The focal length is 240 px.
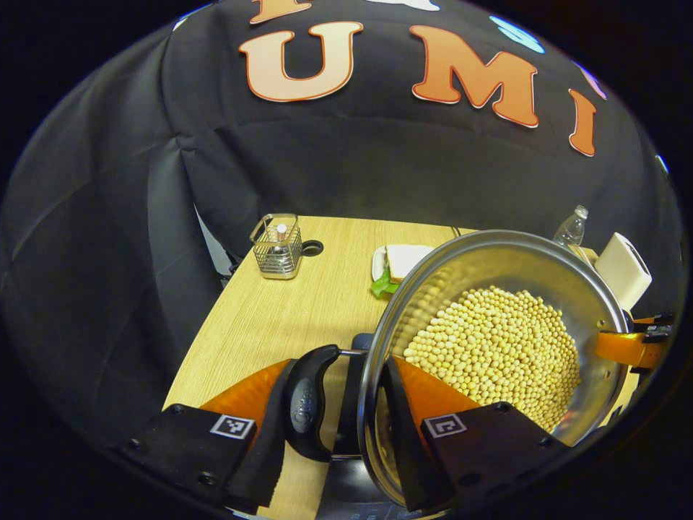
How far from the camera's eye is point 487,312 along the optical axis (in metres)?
0.182

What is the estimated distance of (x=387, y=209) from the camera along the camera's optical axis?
0.556 meters

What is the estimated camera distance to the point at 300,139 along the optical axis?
1.488ft

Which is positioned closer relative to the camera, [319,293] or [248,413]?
[248,413]

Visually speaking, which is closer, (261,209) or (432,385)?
(432,385)

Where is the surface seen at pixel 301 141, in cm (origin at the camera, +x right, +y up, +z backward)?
(-10.1, 31.3, -45.7)

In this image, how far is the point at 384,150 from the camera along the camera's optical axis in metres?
0.442

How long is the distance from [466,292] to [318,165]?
45.9cm

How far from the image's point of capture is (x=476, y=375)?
0.469 feet

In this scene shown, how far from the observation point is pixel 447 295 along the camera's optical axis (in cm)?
19.0

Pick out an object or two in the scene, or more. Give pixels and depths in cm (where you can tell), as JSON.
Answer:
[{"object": "wire basket", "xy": [278, 249]}, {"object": "steel pot", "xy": [510, 255], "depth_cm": 17.9}]

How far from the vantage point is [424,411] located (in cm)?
7.2

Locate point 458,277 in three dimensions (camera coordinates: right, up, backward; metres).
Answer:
(0.100, -0.018, -0.186)

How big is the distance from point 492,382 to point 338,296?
260mm

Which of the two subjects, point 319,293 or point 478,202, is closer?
point 319,293

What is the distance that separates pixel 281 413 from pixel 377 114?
0.512m

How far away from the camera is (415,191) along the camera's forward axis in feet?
1.661

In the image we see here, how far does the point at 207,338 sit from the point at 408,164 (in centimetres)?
53.8
